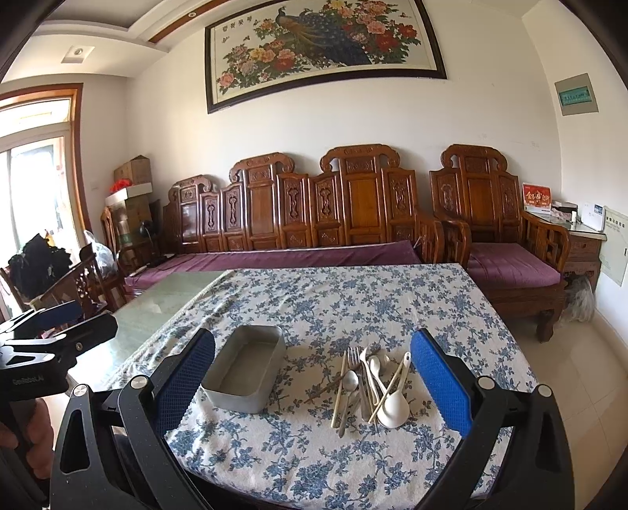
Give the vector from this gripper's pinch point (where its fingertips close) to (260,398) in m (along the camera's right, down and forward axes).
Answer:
(-0.091, 0.193, 0.233)

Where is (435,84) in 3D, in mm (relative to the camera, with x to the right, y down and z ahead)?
(826, -1221, 1131)

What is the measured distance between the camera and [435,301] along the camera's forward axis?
62.4cm

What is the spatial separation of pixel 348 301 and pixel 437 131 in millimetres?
1349

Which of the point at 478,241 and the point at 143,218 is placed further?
the point at 143,218

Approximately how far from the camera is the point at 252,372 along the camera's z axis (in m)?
0.469

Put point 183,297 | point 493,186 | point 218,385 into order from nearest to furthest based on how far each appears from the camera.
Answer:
point 218,385, point 183,297, point 493,186

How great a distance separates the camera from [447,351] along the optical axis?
437 millimetres

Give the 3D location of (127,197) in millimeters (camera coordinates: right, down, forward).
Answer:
(-1588, -581, 1563)

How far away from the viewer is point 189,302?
0.793m

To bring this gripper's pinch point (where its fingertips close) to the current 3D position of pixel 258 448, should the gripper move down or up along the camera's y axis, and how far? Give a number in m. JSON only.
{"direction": "down", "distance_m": 0.256}

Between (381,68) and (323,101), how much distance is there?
48.0cm

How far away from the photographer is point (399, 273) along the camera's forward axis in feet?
2.708

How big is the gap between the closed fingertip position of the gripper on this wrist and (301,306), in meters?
0.585

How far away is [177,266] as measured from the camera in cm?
156.1

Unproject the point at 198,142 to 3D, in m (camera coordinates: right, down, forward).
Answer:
(-0.957, -1.028, 1.674)

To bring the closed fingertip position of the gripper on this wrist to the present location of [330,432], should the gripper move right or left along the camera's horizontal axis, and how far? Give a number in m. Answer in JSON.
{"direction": "right", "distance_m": 0.027}

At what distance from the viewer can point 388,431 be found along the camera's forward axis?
0.992 ft

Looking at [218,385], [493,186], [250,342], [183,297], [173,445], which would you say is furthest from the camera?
[493,186]

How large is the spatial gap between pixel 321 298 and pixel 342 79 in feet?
4.807

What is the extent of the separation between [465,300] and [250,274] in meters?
0.807

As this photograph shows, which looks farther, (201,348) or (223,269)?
(223,269)

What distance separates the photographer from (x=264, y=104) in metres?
1.463

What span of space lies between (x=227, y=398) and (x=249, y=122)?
1.784 meters

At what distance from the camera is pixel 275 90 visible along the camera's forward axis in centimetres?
138.9

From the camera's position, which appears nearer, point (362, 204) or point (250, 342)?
point (250, 342)

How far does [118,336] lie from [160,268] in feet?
3.700
